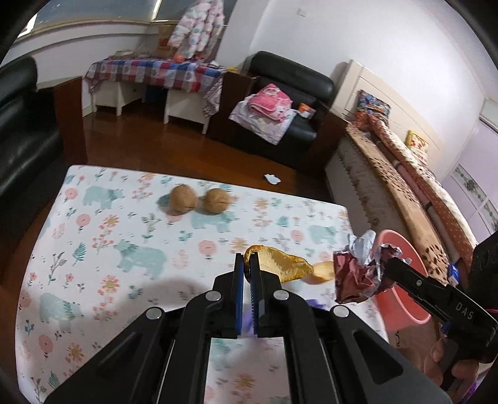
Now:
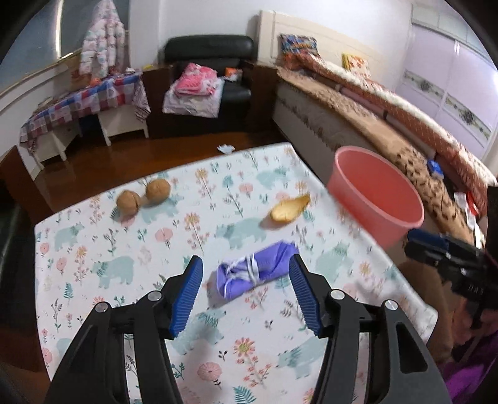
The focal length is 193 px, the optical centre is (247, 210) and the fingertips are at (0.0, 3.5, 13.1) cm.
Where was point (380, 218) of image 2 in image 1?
[398, 305]
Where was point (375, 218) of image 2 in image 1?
[394, 303]
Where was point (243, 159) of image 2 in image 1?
[302, 206]
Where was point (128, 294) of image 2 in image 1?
[148, 289]
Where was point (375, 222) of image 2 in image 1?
[391, 307]
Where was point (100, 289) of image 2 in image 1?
[118, 270]
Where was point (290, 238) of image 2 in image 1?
[321, 298]
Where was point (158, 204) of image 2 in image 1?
[211, 214]
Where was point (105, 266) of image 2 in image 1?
[133, 249]
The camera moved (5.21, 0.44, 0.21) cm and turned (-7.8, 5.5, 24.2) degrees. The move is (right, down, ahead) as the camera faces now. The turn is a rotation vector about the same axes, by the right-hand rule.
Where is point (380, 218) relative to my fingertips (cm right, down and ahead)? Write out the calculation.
Match in image 1: (398, 305)
Lens distortion: too large to triangulate
Depth ≈ 23.6 cm
Right of the camera ≈ 19.8 cm
Down from the camera ≈ 1.1 cm
From the fingertips = (right, down, depth) − fingertips = (19.8, 1.1, 23.6) − (0.0, 3.5, 13.1) = (19.8, -2.4, 10.5) cm
Between the fingers? no
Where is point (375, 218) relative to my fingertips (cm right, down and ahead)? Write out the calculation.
Match in image 1: (394, 303)
Lens distortion: too large to triangulate
Depth ≈ 24.3 cm
Right of the camera ≈ 19.3 cm
Down from the camera ≈ 1.1 cm
From the fingertips = (right, down, depth) − fingertips = (19.3, 1.1, 24.3) − (0.0, 3.5, 13.1) = (19.3, -2.4, 11.2) cm
Between the fingers? no
